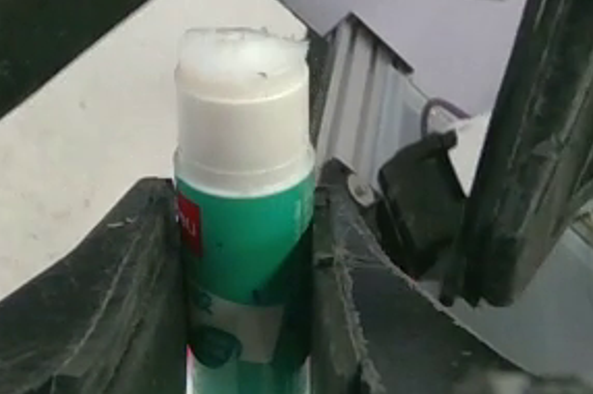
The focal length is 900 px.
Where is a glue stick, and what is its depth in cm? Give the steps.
Location: (241, 162)
Edges: (185, 263), (307, 263)
Apparent size = 307 - 185 = 122 px
Actual size: about 1.4 cm
Depth = focal length * actual size / apparent size = 900 * 1.4 / 122 = 10.3 cm
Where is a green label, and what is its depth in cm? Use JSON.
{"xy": [247, 241], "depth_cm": 11.6}
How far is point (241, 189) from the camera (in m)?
0.113
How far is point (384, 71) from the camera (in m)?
0.910
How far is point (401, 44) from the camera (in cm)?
91.6
